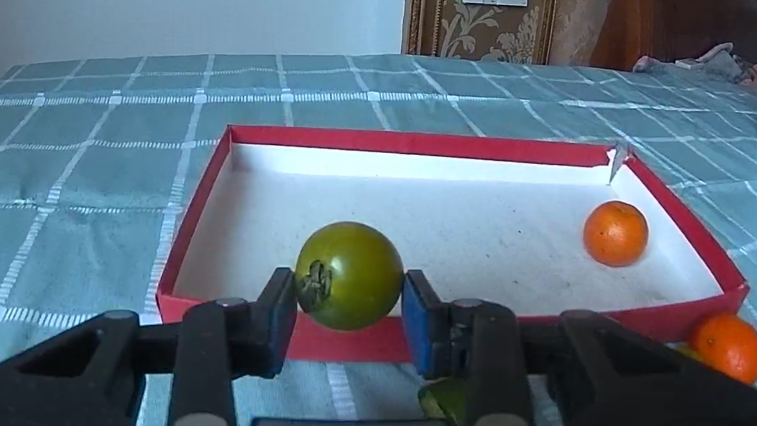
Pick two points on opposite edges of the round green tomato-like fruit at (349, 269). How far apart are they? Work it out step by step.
Physical size: about 3.2 cm
Endpoints: (349, 221), (349, 330)
Size in pixels = 330 - 221 = 109 px
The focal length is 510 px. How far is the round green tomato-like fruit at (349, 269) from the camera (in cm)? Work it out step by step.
Depth = focal length * physical size / size in pixels = 510 * 3.2 / 109 = 15.0 cm
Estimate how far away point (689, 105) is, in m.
0.659
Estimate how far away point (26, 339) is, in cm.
20.4
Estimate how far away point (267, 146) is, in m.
0.369
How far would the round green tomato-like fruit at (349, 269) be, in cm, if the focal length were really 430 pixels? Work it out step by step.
Depth = focal length * physical size / size in pixels = 430 * 3.2 / 109 = 12.6 cm
